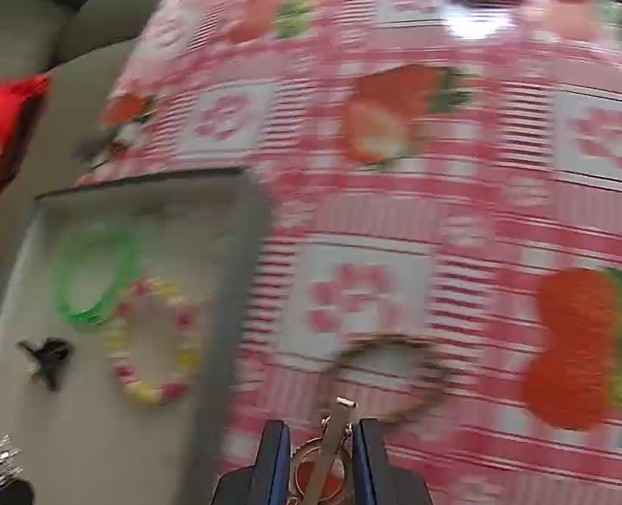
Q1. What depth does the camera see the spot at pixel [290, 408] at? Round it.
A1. 21 cm

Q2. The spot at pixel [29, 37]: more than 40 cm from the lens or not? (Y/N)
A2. Y

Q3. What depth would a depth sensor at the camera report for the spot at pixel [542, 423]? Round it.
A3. 17 cm

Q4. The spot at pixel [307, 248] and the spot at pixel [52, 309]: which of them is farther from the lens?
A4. The spot at pixel [52, 309]

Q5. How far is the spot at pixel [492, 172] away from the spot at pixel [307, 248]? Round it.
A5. 11 cm

